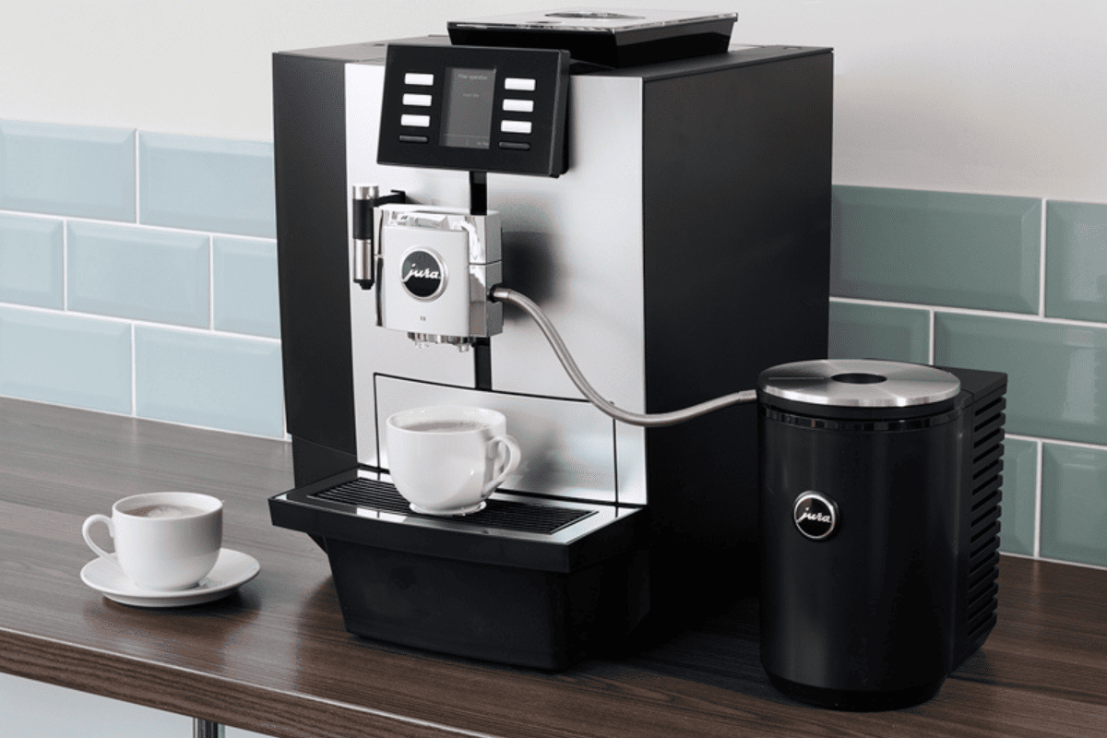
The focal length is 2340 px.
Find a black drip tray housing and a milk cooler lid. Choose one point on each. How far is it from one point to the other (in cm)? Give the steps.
Black drip tray housing: pixel (478, 570), depth ≈ 188.2 cm
Milk cooler lid: pixel (858, 383), depth ≈ 179.0 cm
Difference in the image plane ≈ 33.0 cm
Depth difference = 188.2 - 179.0 = 9.2 cm
Straight-line distance = √(difference in the image plane² + depth difference²) = √(33.0² + 9.2²) = 34.3 cm
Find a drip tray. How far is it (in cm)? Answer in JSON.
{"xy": [461, 536], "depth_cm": 185.7}
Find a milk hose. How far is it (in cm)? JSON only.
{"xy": [594, 395], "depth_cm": 184.6}
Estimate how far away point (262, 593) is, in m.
2.078
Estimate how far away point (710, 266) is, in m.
1.944
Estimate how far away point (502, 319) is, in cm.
190.4
